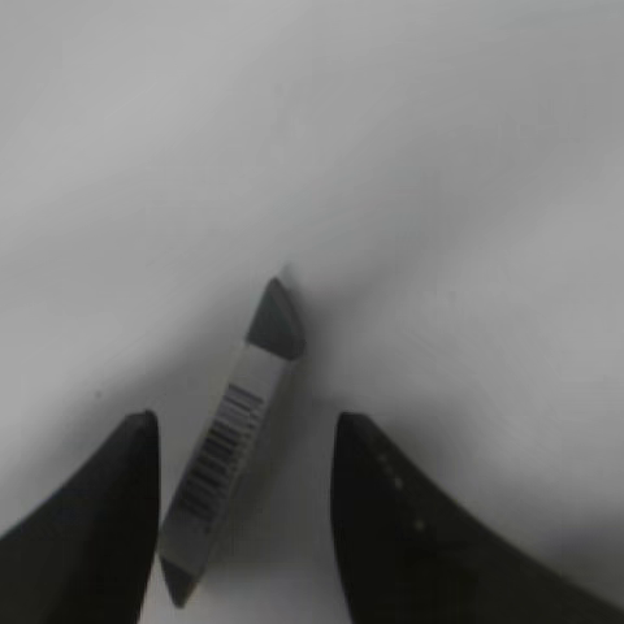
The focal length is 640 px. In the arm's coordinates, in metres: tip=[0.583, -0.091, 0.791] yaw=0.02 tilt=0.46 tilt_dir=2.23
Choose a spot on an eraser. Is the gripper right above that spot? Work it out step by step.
Eraser: at (232, 449)
Spot straight below the gripper: (245, 476)
Gap right in the picture ≈ -0.002 m
Gap up in the picture ≈ 0.005 m
Picture right, in the arm's axes = (cos(yaw), sin(yaw)) = (cos(0.02), sin(0.02)) = (1.000, 0.020)
Picture up, in the arm's axes = (-sin(yaw), cos(yaw)) = (-0.020, 1.000)
Move = gap right × picture right + gap up × picture up = -0.002 × (1.000, 0.020) + 0.005 × (-0.020, 1.000) = (-0.002, 0.005) m
Target = tip + move = (0.583, -0.091) + (-0.002, 0.005) = (0.581, -0.086) m
Distance to move = √((-0.002)² + 0.005²) = 0.005 m
Lined up (within 0.02 m)? 0.005 < 0.02, so yes
